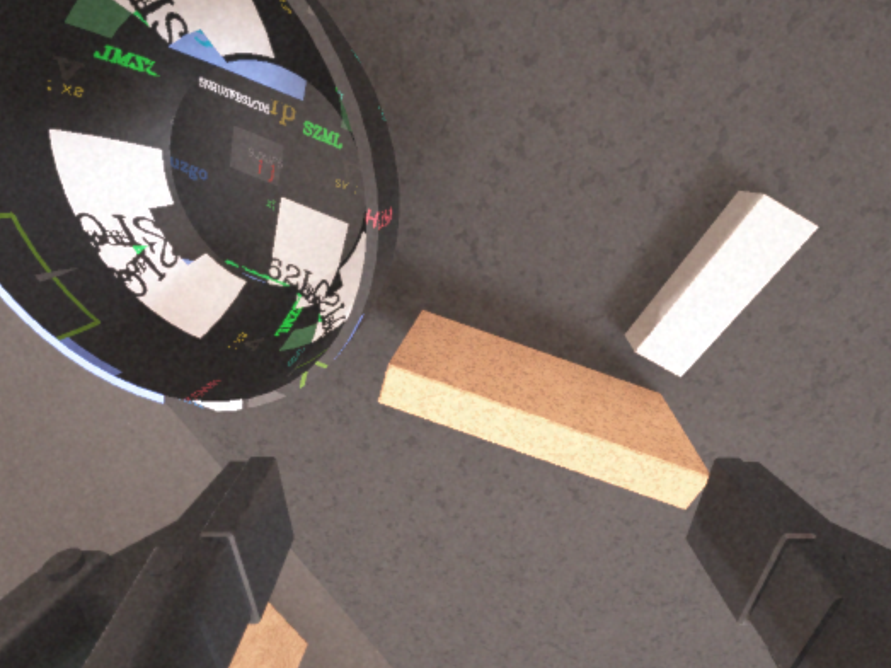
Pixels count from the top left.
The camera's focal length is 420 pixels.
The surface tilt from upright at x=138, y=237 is 31°.
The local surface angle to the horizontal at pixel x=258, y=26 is 56°.
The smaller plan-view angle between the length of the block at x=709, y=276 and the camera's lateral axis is 63°.
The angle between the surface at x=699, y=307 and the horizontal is 0°.
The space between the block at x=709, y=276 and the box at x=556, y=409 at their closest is 1.9 centimetres.
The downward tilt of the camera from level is 67°.
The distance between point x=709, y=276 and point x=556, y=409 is 8.2 centimetres.
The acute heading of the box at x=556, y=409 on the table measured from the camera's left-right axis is 17°.
